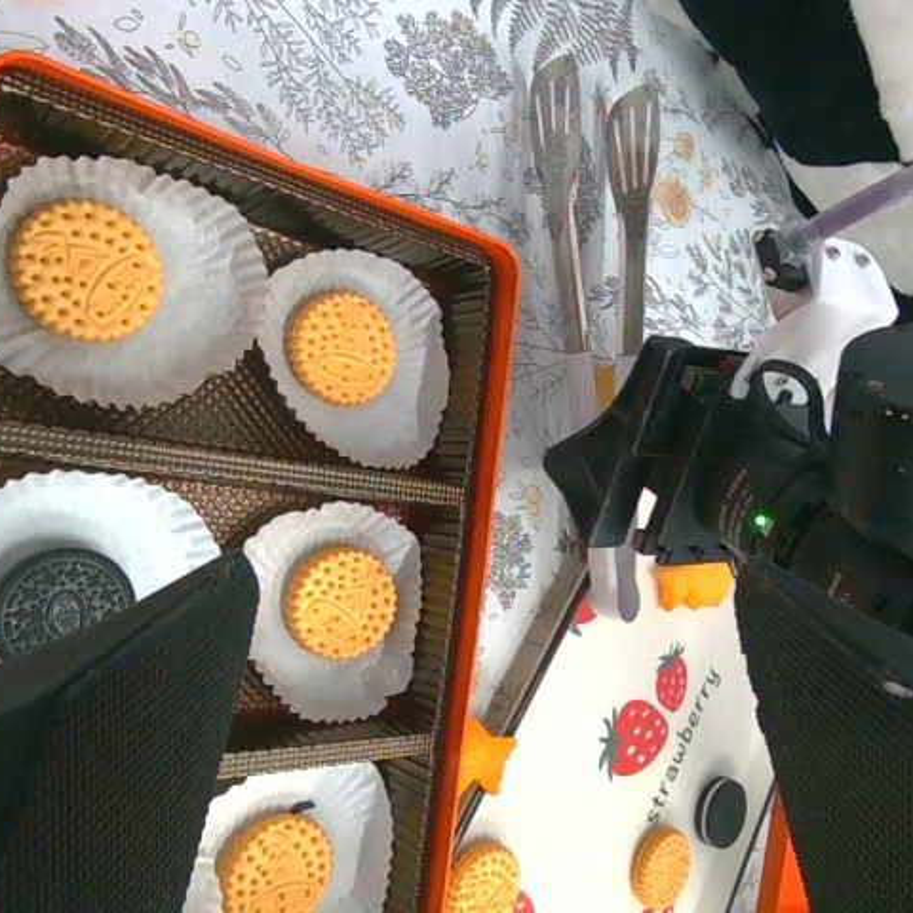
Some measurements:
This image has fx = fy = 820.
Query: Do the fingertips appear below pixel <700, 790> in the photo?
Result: No
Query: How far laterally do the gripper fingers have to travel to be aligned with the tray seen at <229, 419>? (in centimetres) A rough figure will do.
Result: Left: 11 centimetres
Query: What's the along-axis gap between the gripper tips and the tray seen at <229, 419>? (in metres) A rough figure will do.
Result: 0.14 metres
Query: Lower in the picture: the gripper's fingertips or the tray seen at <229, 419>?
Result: The gripper's fingertips
